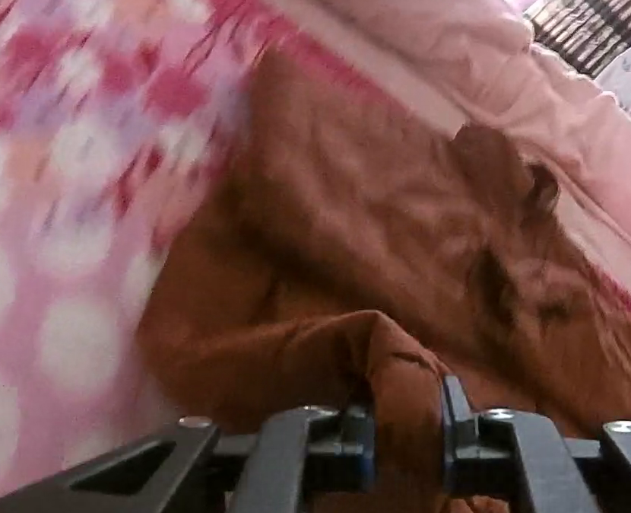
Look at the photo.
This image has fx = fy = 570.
Operator: I need to know if the brown garment at x=347, y=208 is closer than 200 mm to the camera.
a) No
b) Yes
Robot: a)
Operator: Which sits closer to the camera, pixel x=567, y=181 or the pale pink quilt at x=407, y=4, in this frame?
a) the pale pink quilt at x=407, y=4
b) pixel x=567, y=181
Robot: a)
Operator: For this image, determine the depth of pixel x=597, y=318.
a) 462 mm
b) 212 mm
c) 2202 mm
d) 1009 mm
Robot: a)
Operator: So how far is the brown garment at x=347, y=208 from the pale pink quilt at x=407, y=4?
a) 346 mm
b) 544 mm
c) 221 mm
d) 854 mm
Robot: b)
Operator: Compare pixel x=325, y=23 with pixel x=607, y=171: which one is closer to the camera?
a) pixel x=325, y=23
b) pixel x=607, y=171
Robot: a)
